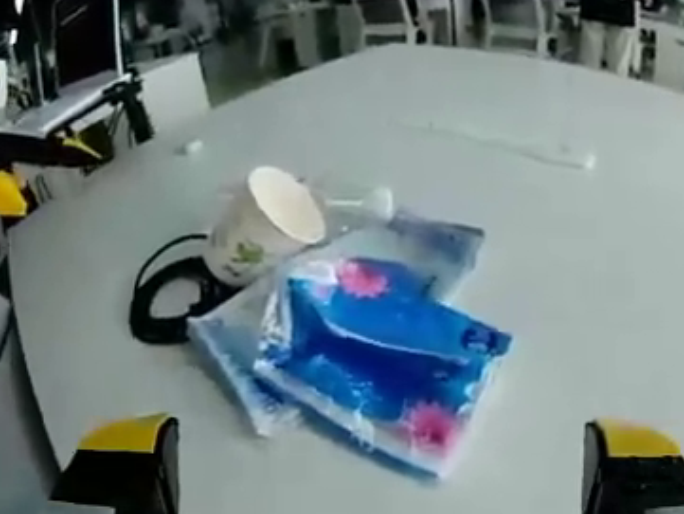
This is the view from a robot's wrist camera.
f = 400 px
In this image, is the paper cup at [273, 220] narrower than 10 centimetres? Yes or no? Yes
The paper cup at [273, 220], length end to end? 9.6 centimetres
